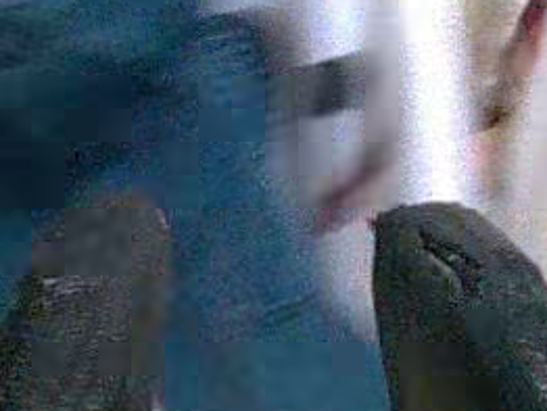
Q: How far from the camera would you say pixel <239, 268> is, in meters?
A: About 0.400 meters
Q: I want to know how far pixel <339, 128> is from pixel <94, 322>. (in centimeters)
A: About 33.0 centimeters
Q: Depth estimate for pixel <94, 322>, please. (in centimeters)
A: About 6.9 centimeters
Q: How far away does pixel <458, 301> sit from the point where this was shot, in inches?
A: About 3.0 inches
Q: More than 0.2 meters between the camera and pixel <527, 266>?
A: No
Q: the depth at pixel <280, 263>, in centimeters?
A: About 40.3 centimeters
